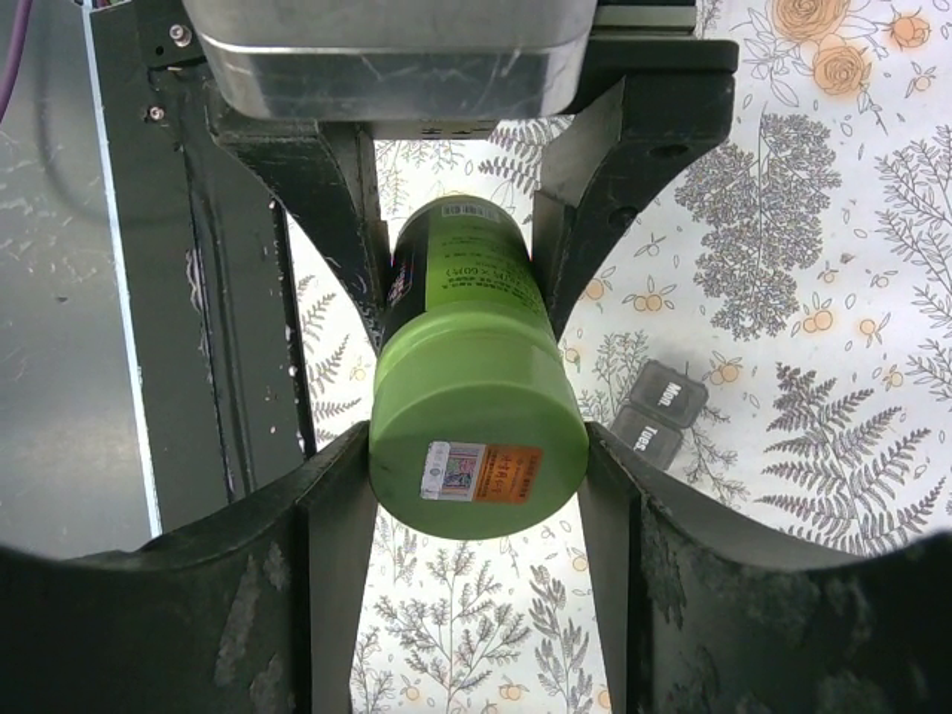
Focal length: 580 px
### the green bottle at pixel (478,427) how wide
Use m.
0.04 meters

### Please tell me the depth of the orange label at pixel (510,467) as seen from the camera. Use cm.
13 centimeters

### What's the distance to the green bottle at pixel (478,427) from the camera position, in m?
0.12 meters

